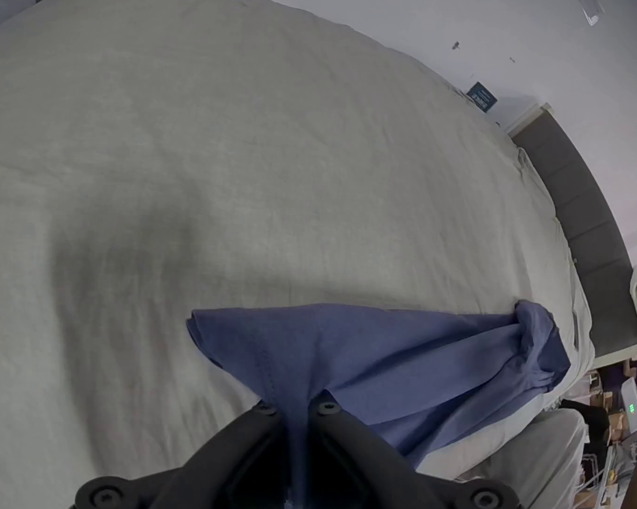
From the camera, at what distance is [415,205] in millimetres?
335

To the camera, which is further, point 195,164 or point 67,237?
point 195,164

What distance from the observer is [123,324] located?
0.14 metres

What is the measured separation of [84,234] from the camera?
143mm

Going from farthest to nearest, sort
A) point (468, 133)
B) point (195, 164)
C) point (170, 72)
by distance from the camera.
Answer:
1. point (468, 133)
2. point (170, 72)
3. point (195, 164)

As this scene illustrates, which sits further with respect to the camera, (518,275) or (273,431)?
(518,275)

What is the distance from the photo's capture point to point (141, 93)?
8.19 inches

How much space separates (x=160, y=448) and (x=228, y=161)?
23.7 cm

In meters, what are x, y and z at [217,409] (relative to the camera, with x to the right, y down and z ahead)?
(-0.066, 0.103, 0.148)

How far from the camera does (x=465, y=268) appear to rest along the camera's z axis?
34.6 centimetres

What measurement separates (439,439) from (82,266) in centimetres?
34.8

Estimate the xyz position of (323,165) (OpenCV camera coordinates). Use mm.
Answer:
(7, -98, 281)

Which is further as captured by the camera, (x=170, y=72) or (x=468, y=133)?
(x=468, y=133)

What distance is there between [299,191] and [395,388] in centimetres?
19.6

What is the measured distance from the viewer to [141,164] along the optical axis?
184 mm

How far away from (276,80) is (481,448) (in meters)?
0.57

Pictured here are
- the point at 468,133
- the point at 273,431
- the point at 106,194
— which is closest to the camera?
the point at 273,431

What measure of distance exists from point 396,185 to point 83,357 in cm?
36.7

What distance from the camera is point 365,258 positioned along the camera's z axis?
257 mm

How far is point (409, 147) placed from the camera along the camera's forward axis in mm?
399

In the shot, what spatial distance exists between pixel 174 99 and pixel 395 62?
0.74 metres

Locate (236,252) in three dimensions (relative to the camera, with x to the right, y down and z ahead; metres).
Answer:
(-0.063, -0.002, 0.197)

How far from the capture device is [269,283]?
0.20 meters
